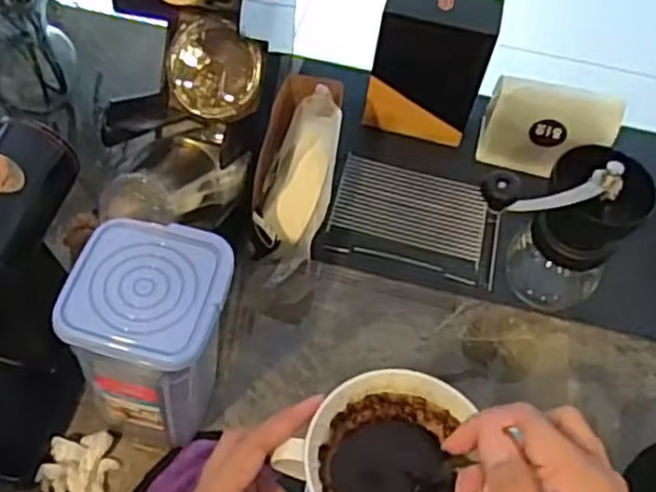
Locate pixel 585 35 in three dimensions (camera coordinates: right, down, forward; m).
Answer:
(0.902, -0.737, 2.591)

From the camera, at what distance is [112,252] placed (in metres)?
0.499

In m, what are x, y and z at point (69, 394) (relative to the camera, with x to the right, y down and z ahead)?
(-0.230, 0.132, 0.631)

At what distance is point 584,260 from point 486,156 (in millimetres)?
200

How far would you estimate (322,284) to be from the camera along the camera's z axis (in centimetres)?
72.5

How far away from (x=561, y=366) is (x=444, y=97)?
305mm

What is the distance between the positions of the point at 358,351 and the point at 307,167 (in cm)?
18.3

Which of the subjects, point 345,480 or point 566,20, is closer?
point 345,480

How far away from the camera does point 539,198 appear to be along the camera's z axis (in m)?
0.635

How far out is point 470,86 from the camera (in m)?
0.772

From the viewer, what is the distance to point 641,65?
7.953 ft

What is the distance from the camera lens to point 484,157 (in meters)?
0.838

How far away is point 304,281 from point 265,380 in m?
0.106

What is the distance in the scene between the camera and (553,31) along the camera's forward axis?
8.600 ft

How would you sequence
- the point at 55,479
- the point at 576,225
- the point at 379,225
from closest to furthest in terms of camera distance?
the point at 55,479
the point at 576,225
the point at 379,225

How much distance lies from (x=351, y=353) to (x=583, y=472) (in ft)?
1.090

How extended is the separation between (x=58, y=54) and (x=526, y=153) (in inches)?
20.88

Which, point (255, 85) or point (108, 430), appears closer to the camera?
point (108, 430)

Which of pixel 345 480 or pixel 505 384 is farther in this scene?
pixel 505 384

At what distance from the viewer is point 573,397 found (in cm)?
68.7

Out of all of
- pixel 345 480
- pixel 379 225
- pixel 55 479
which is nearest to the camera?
pixel 345 480

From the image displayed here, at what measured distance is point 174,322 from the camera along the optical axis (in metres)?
0.487

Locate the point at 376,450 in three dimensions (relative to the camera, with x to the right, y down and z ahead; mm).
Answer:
(30, 127, 453)
